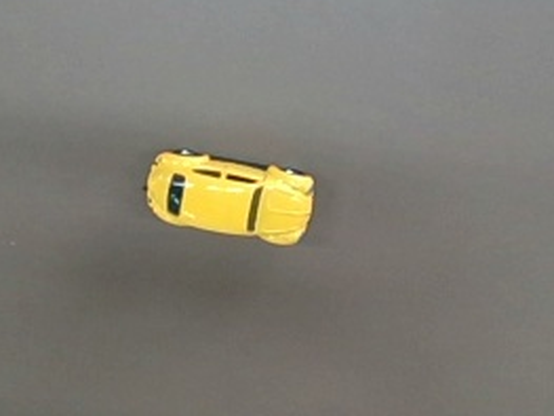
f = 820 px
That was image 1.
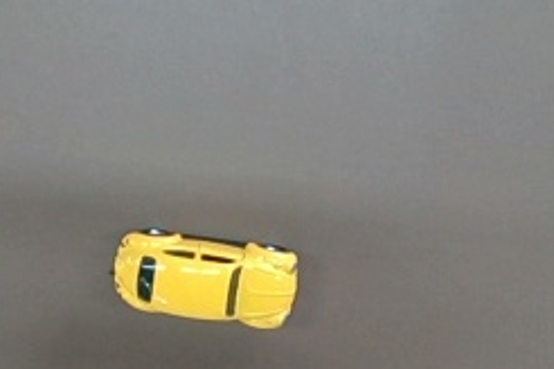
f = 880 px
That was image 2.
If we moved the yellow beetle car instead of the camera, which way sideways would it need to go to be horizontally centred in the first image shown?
right
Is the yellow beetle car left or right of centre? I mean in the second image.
left
